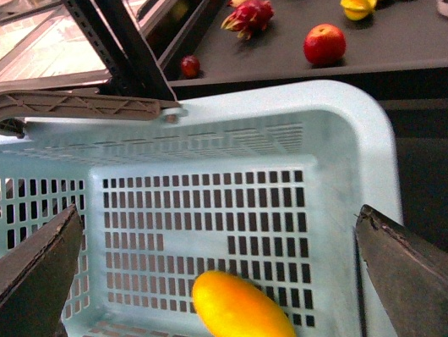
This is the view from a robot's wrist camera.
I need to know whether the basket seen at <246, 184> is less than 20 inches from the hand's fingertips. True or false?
true

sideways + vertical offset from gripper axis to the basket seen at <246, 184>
right: 2.6 inches, down: 6.9 inches

